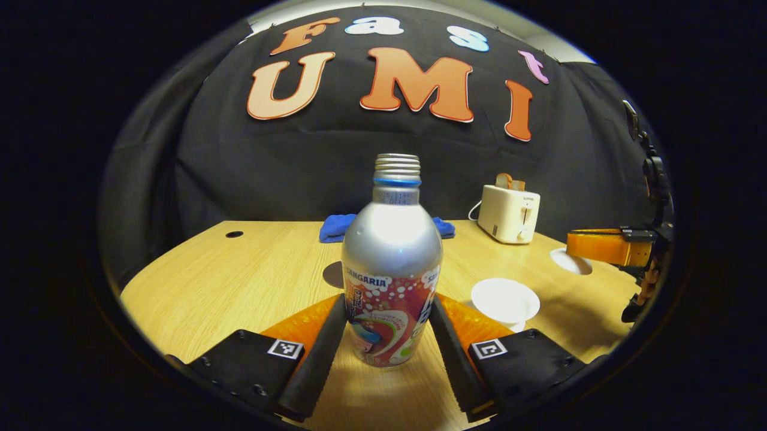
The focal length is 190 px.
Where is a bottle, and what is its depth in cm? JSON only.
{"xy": [392, 240], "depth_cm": 9.2}
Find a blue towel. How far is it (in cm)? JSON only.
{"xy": [337, 223], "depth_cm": 47.1}
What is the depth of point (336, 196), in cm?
54.3
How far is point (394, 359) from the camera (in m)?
0.114
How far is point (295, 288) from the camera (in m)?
0.238
